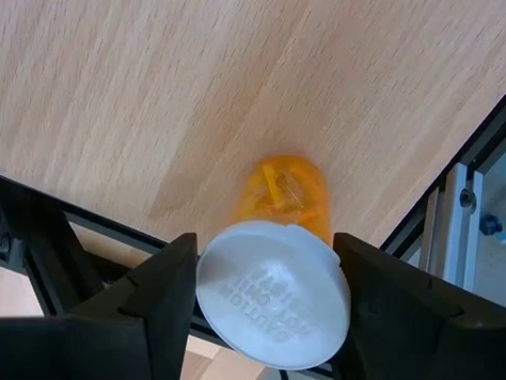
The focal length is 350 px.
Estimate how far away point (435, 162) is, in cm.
15.3
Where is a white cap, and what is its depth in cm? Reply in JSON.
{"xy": [273, 295], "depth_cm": 9.2}
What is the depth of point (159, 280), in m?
0.074
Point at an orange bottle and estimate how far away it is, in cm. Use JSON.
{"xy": [285, 196], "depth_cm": 13.1}
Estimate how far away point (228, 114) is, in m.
0.148
